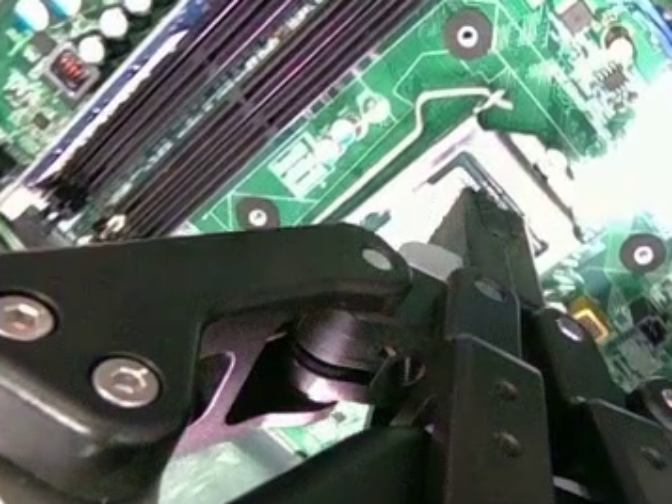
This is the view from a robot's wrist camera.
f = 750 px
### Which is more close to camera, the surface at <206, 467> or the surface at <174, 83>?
the surface at <174, 83>

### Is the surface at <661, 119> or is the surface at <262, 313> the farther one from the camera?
the surface at <661, 119>

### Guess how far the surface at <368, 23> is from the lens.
18.0 centimeters

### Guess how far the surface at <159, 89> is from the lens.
19.4 centimeters

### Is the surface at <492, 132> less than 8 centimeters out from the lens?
nope

